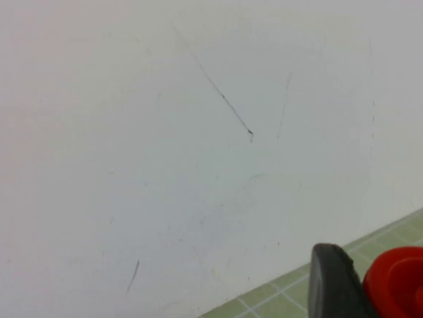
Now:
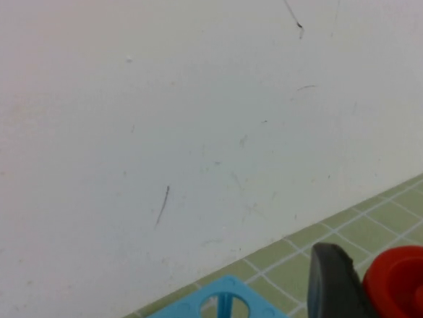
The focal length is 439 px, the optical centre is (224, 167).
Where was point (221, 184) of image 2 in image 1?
[183, 256]
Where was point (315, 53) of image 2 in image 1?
[263, 150]
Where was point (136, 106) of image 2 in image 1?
[114, 203]
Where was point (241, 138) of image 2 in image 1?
[200, 219]
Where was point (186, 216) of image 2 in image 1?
[152, 283]
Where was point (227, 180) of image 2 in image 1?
[188, 252]
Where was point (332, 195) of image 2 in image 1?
[281, 259]
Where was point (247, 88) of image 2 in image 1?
[206, 181]
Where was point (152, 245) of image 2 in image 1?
[122, 309]
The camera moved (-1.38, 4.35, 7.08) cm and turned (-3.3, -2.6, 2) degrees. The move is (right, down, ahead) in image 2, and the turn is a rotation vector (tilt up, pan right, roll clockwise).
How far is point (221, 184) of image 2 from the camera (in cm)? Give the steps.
Match in image 1: (183, 256)
Lens distortion: small
Without the rotation = (183, 256) rotated by (3.3, 2.6, -2) degrees = (206, 231)
Shift in y = 231 − 184 = 47 px
Pixels from centre = 231 − 167 = 64 px
Depth = (focal length × move down − pixels from centre × move ahead) / shift = (439 × 4.35 − 64 × 7.08) / 47 = (1909.65 − 453.12) / 47 = 1456.53 / 47 = 31.0 cm
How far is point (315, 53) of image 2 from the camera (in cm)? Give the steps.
Match in image 1: (263, 150)
Lens distortion: small
Without the rotation = (263, 150) rotated by (3.3, 2.6, -2) degrees = (282, 123)
Shift in y = 123 − 53 = 70 px
Pixels from centre = 123 − 167 = -44 px
Depth = (focal length × move down − pixels from centre × move ahead) / shift = (439 × 4.35 − (-44) × 7.08) / 70 = (1909.65 − (-311.52)) / 70 = 2221.17 / 70 = 31.7 cm
